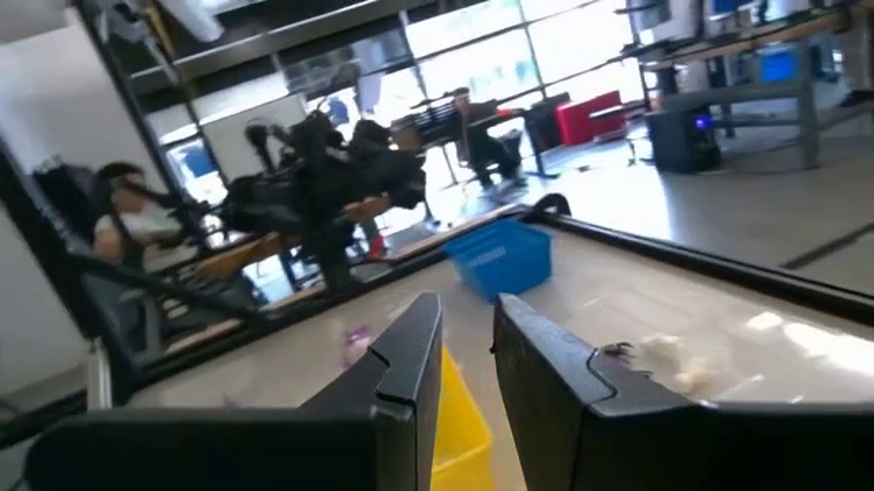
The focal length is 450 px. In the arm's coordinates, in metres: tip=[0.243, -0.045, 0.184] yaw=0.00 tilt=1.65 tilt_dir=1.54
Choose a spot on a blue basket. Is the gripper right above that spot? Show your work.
Blue basket: pixel (499, 273)
Going straight down, the gripper lands: below the picture
Error right in the picture ≈ 0.022 m
Error up in the picture ≈ 0.421 m
Picture right, in the arm's axes = (cos(yaw), sin(yaw)) = (cos(0.00), sin(0.00)) = (1.000, 0.000)
Picture up, in the arm's axes = (-sin(yaw), cos(yaw)) = (0.000, 1.000)
Move = error right × picture right + error up × picture up = 0.022 × (1.000, 0.000) + 0.421 × (0.000, 1.000) = (0.022, 0.421) m
Target = tip + move = (0.243, -0.045) + (0.022, 0.421) = (0.265, 0.376) m
Distance to move = √(0.022² + 0.421²) = 0.422 m
Lined up (within 0.02 m)? 0.422 ≥ 0.02, so no
